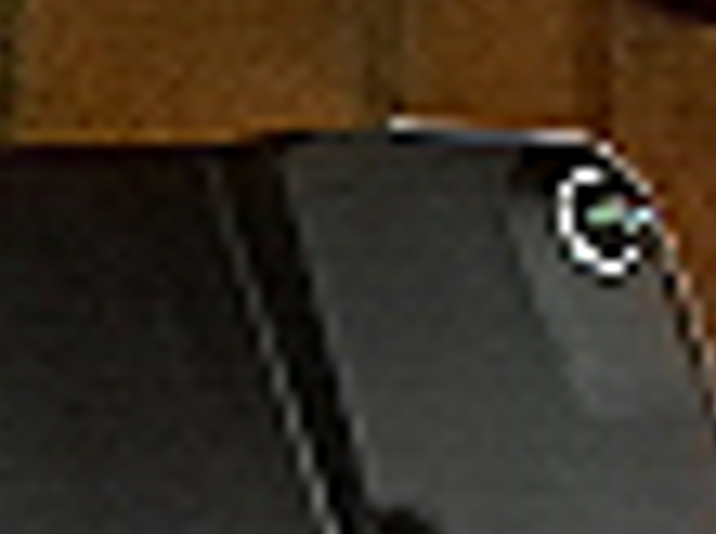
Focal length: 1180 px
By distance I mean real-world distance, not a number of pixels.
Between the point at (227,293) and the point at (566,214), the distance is 7.2 in.
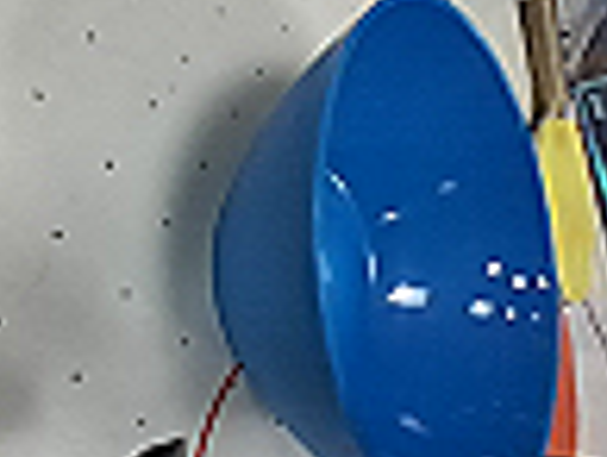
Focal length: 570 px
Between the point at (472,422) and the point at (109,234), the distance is 5.6 in.
